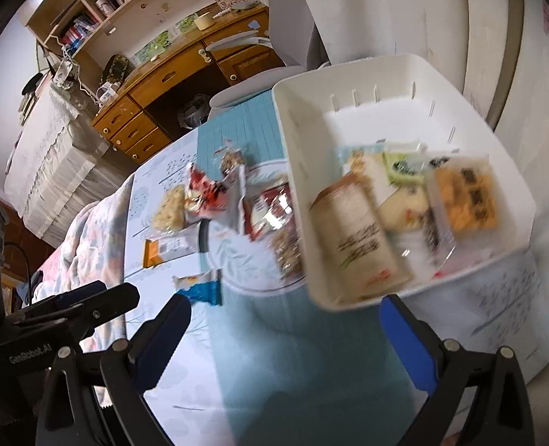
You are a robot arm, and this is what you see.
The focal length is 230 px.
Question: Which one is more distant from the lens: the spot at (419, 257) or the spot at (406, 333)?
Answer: spot at (419, 257)

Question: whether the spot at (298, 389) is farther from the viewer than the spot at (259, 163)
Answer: No

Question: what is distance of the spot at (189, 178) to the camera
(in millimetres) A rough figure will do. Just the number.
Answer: 322

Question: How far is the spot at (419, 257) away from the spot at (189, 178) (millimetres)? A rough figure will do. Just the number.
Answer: 324

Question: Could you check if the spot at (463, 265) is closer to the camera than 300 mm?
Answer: Yes

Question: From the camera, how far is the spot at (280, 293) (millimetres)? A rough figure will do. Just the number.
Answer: 269

